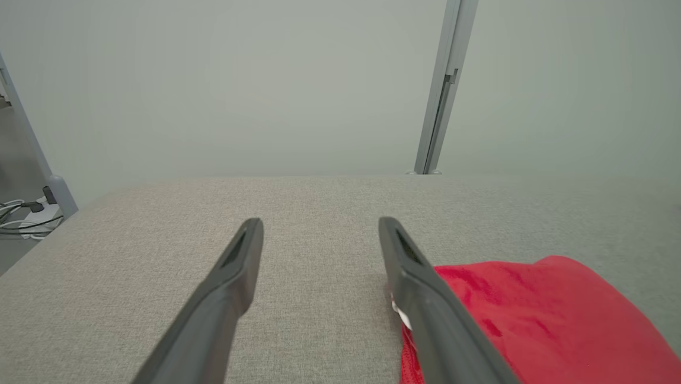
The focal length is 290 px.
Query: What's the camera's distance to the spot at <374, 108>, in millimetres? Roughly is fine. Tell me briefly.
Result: 736mm.
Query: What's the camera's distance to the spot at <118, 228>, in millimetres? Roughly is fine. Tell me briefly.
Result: 335mm.
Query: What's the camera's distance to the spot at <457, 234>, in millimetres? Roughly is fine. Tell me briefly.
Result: 332mm.
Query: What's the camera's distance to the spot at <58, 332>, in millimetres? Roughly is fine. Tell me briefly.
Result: 210mm.
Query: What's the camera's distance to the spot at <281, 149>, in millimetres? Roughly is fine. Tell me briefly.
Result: 760mm.
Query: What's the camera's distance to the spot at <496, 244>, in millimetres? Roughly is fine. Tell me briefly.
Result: 319mm.
